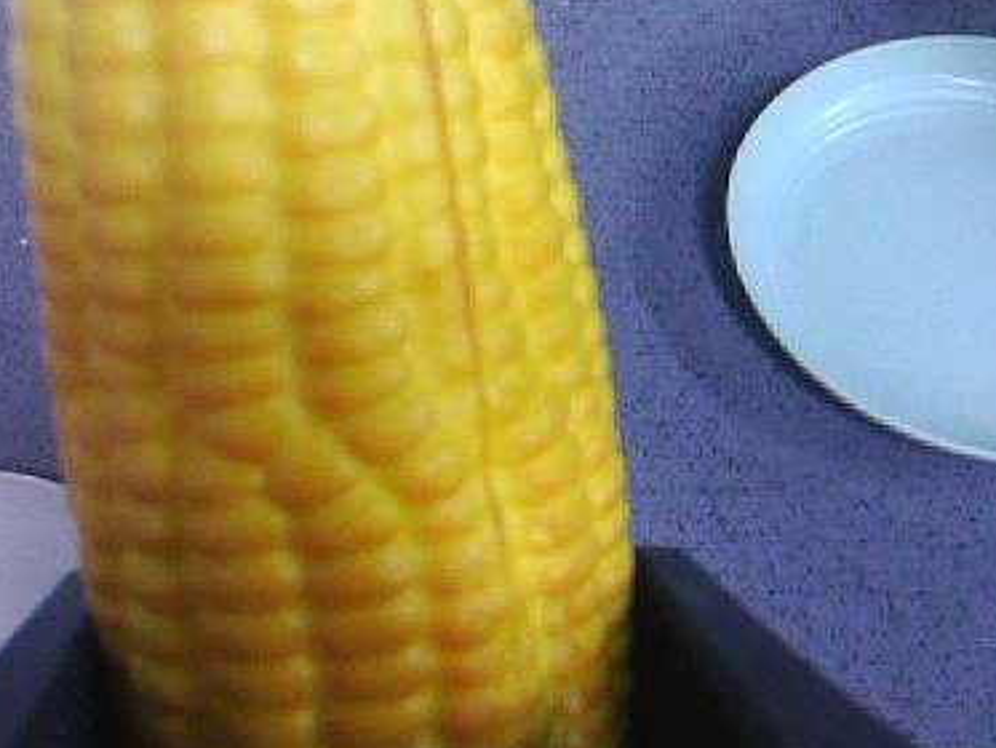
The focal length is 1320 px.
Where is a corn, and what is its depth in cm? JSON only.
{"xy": [329, 364], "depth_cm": 8.7}
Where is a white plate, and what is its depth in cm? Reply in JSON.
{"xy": [989, 236], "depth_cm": 50.7}
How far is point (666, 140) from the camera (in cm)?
55.3
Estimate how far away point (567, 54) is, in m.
0.586
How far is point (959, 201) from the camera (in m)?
0.516
